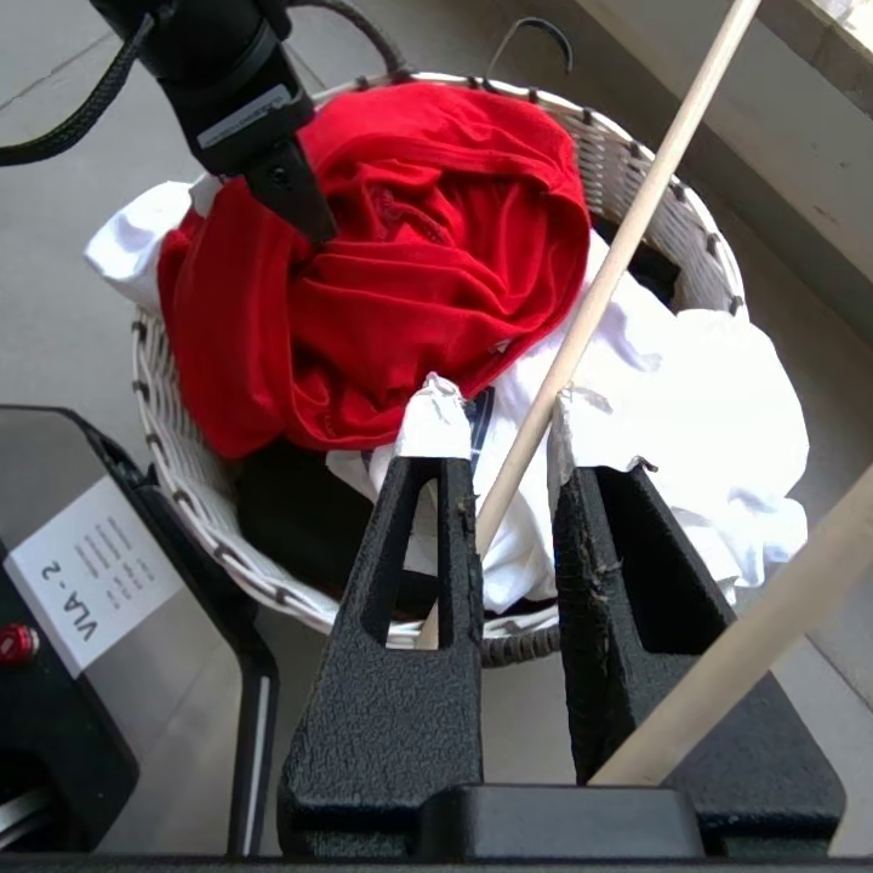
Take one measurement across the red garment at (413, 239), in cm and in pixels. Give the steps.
True size ≈ 26.5 cm
Endpoints: (191, 414), (557, 126)
Apparent size = √((557 - 191)² + (414 - 126)²) = 466 px
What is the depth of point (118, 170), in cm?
92.2
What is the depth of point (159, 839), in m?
0.493
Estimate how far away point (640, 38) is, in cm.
77.5
